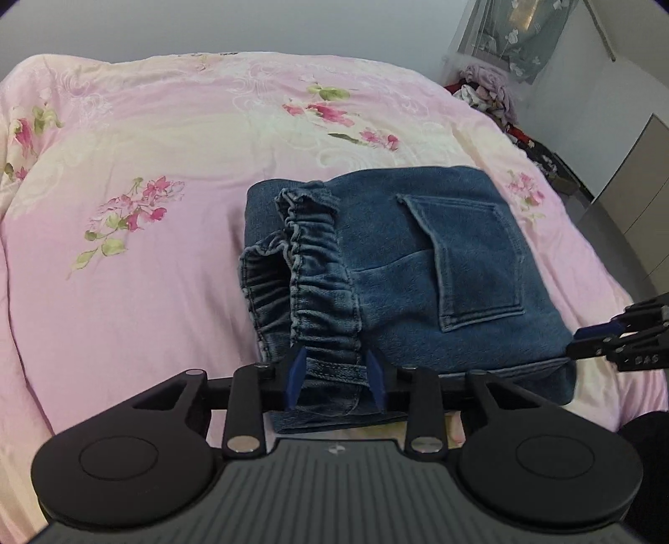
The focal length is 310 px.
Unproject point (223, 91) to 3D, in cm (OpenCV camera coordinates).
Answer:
(-19.7, -32.8, 44.7)

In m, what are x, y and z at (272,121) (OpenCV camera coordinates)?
(-0.093, -0.232, 0.412)

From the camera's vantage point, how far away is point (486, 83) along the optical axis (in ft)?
4.814

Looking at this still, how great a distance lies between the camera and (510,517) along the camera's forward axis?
3.6 cm

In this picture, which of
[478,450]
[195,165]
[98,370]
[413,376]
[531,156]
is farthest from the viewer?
[531,156]

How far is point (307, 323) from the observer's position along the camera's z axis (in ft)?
0.553

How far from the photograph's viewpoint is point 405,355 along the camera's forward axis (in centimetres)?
19.3

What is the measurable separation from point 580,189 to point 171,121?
125.87 inches

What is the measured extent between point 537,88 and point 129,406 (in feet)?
9.270

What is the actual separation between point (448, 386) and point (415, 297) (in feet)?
0.415

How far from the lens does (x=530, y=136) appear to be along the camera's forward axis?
2.155 metres

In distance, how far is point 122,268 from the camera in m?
0.236

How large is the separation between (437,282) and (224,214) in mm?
212

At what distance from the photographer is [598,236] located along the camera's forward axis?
1.793 metres

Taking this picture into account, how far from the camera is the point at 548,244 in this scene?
0.381 m

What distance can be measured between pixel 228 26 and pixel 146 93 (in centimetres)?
119.3

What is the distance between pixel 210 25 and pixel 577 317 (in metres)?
1.799

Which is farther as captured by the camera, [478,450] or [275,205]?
[275,205]

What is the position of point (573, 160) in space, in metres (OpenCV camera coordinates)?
(2.264, -1.118, 2.141)

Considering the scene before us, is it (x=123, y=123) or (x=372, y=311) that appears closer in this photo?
(x=372, y=311)

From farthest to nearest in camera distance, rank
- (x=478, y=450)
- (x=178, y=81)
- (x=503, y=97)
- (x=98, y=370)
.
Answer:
(x=503, y=97)
(x=178, y=81)
(x=98, y=370)
(x=478, y=450)

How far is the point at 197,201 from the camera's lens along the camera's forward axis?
299mm
